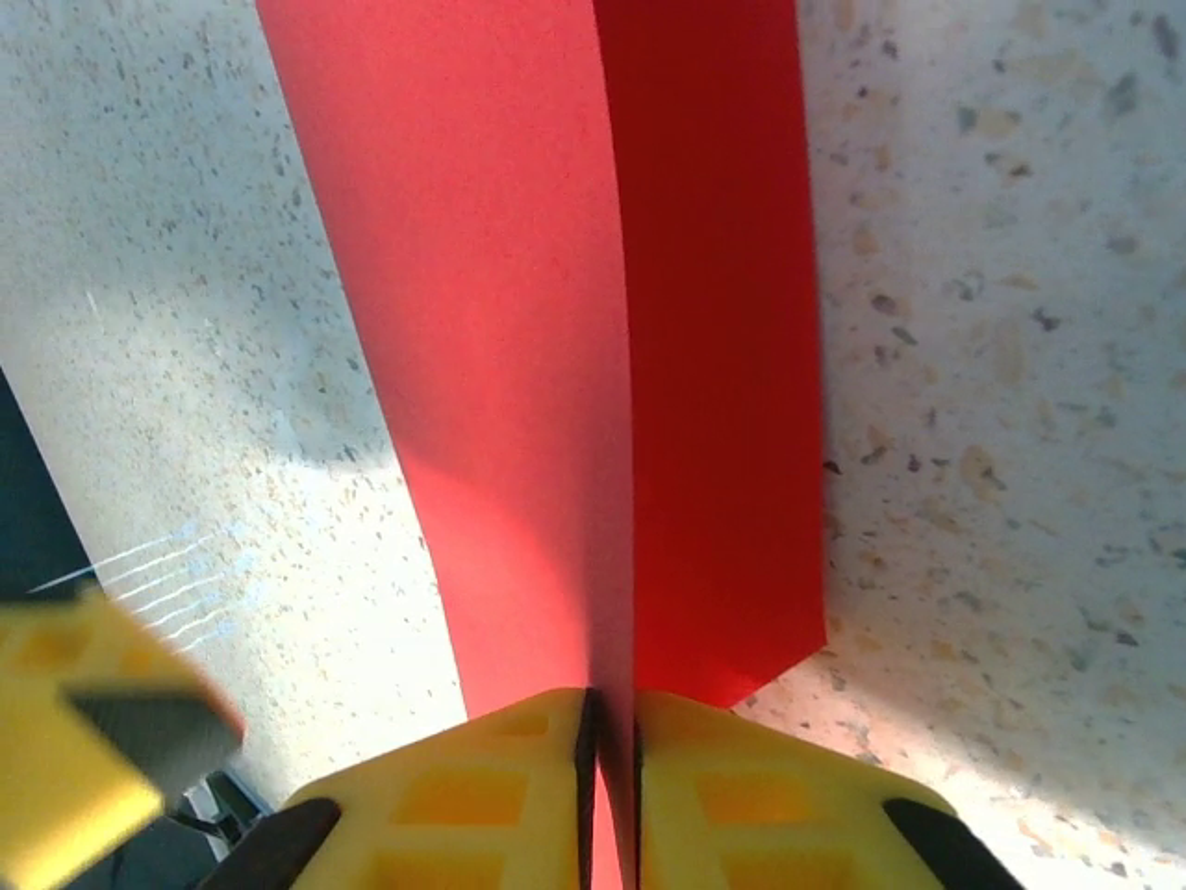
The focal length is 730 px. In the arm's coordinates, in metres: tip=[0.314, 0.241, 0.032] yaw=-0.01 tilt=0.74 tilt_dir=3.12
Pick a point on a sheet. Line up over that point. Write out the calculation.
Sheet: pixel (501, 297)
Where the gripper would land: (606, 722)
Error right in the picture ≈ -0.026 m
Error up in the picture ≈ 0.049 m
Picture right, in the arm's axes = (cos(yaw), sin(yaw)) = (cos(-0.01), sin(-0.01)) = (1.000, -0.010)
Picture up, in the arm's axes = (-sin(yaw), cos(yaw)) = (0.010, 1.000)
Move = error right * picture right + error up * picture up = -0.026 * (1.000, -0.010) + 0.049 * (0.010, 1.000) = (-0.026, 0.049) m
Target = tip + move = (0.314, 0.241) + (-0.026, 0.049) = (0.288, 0.290) m
Distance to move = sqrt((-0.026)^2 + 0.049^2) = 0.055 m
Already lined up (within 0.02 m)? 0.055 >= 0.02, so no
